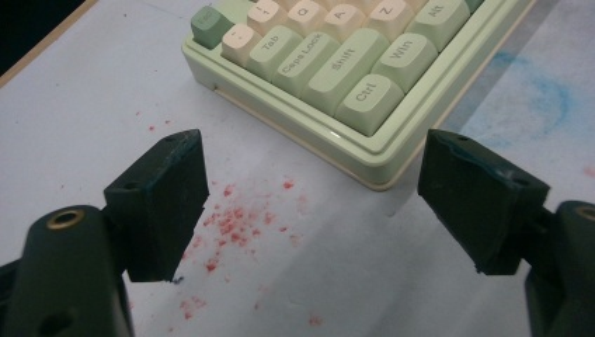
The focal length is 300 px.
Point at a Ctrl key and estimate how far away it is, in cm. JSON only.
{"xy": [371, 101], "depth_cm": 11.2}
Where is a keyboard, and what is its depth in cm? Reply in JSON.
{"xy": [352, 72], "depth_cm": 12.2}
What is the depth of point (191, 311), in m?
0.129
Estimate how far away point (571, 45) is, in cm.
12.6
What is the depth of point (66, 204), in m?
0.189
